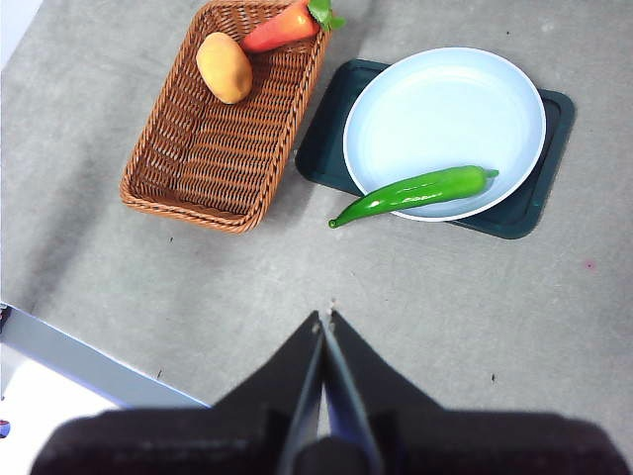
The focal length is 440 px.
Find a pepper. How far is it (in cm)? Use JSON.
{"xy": [458, 182], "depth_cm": 42.1}
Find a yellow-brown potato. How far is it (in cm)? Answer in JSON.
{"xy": [223, 63], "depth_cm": 51.0}
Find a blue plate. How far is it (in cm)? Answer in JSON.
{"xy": [447, 108], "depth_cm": 48.1}
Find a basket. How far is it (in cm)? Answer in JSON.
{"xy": [208, 160], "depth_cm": 54.8}
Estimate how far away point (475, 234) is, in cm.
44.1
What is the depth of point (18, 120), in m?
0.70
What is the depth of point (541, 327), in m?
0.40
